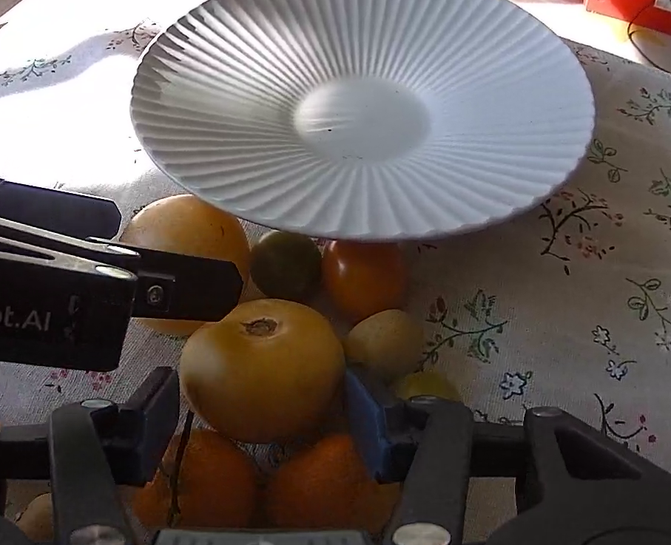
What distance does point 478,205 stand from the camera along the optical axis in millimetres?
184

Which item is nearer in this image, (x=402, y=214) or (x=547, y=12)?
(x=402, y=214)

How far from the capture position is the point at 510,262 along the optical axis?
20.5 centimetres

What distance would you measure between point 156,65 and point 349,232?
13.8 centimetres

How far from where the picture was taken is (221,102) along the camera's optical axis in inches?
9.49

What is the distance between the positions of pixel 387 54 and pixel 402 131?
56 mm

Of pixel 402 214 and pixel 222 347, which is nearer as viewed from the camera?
pixel 222 347

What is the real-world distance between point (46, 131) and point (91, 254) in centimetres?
20.1

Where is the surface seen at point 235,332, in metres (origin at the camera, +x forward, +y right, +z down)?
(0.157, -0.029, 0.017)

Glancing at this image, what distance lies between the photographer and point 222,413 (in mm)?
148

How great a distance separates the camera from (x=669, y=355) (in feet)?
0.601

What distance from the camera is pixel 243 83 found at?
25.5 cm

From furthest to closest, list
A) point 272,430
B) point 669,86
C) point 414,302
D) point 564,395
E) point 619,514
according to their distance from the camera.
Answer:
point 669,86 → point 414,302 → point 564,395 → point 272,430 → point 619,514

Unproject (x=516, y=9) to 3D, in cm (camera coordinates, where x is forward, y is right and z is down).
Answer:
(25.8, 10.0, -13.7)

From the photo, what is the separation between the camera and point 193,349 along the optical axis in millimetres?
156

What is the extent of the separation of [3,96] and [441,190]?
0.881 ft

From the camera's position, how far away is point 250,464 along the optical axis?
149mm

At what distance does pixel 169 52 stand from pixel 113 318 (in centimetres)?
19.1

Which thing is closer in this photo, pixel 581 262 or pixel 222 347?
pixel 222 347

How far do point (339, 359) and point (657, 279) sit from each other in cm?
14.4

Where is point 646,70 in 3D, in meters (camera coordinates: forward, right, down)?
(0.293, 0.202, -0.123)

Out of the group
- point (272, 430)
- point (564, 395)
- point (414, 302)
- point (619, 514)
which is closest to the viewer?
point (619, 514)

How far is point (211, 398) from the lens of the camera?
0.486 feet
